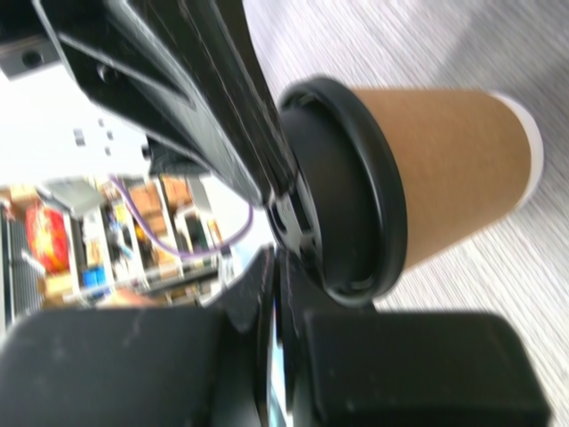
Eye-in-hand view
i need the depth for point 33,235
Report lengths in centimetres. About 294 cm.
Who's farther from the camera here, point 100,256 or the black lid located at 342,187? Point 100,256.
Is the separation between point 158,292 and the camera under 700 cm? Yes.
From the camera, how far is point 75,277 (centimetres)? About 285 cm.
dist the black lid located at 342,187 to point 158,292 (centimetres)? About 353 cm.
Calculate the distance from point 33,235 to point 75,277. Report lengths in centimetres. About 55 cm.
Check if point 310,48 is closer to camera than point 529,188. No.
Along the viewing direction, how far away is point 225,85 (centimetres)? About 9 cm.
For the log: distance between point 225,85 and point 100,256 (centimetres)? About 340 cm.
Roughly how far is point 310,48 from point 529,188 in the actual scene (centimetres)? About 21 cm.
